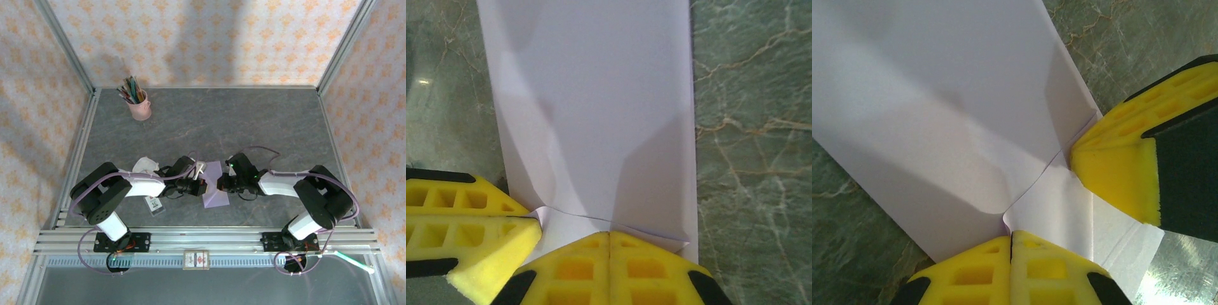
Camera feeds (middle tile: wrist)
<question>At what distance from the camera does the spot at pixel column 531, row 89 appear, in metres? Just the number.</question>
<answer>0.110</answer>
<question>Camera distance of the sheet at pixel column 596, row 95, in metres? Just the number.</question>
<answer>0.088</answer>
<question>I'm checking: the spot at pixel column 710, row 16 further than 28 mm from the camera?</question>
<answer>Yes</answer>
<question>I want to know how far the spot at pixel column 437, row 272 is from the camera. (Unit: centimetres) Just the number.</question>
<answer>8.2</answer>
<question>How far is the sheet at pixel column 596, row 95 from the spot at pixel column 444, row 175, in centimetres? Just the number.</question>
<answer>8.6</answer>
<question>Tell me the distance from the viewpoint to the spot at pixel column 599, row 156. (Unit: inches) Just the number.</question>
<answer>3.6</answer>
